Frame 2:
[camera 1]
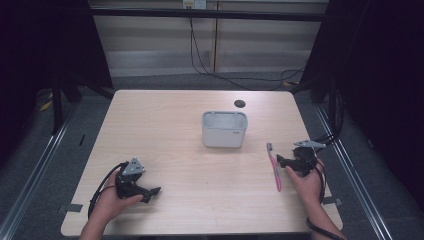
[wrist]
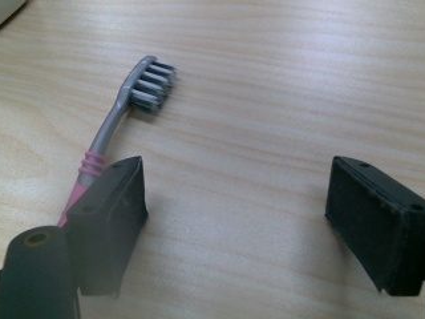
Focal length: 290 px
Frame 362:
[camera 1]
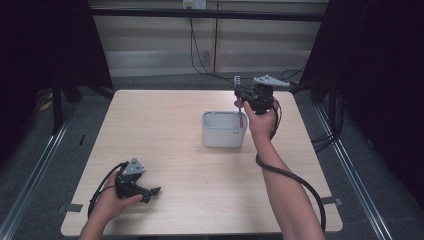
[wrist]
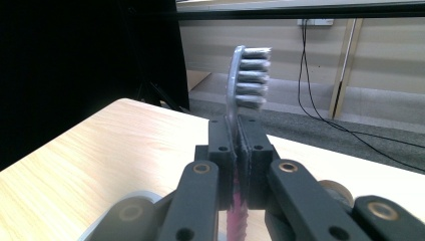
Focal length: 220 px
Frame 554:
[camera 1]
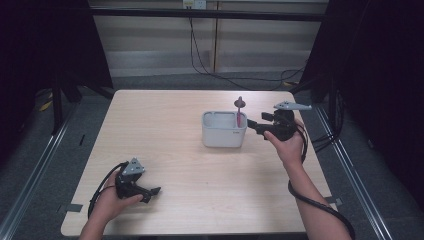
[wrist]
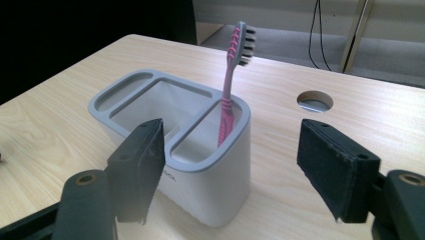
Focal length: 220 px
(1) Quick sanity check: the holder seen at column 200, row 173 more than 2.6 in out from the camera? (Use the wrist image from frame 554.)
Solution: yes
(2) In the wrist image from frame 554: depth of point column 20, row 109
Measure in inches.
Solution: ~17.0 in
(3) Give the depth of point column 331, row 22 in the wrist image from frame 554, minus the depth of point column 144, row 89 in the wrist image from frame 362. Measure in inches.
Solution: -8.4 in
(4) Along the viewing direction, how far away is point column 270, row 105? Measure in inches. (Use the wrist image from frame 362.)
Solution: ~64.3 in
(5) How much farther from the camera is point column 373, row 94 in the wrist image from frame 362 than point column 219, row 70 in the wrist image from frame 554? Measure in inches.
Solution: 44.4 in
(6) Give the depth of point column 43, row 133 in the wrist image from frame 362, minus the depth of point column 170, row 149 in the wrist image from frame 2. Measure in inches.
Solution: 33.8 in
